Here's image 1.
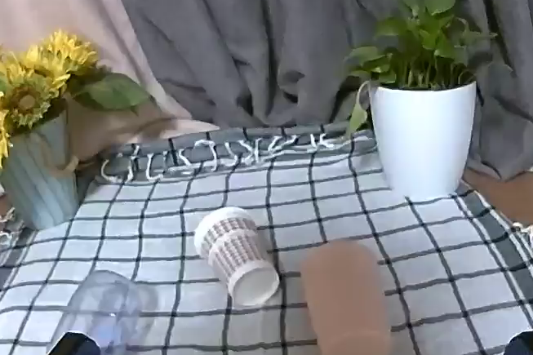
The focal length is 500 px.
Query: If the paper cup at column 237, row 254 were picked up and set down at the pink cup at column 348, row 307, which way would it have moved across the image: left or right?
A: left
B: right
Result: B
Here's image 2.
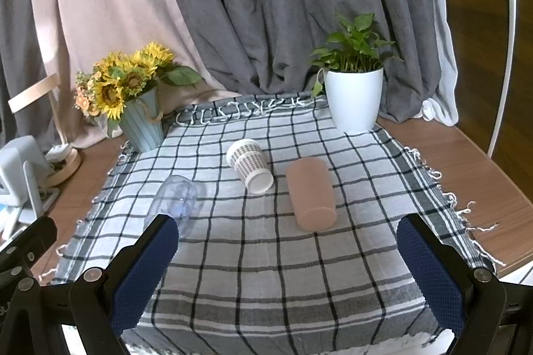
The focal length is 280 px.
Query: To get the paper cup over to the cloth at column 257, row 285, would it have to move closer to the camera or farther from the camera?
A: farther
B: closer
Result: B
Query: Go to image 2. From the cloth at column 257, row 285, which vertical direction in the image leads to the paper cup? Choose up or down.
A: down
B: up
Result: B
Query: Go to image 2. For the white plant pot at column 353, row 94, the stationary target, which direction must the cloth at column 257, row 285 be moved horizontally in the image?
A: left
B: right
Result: B
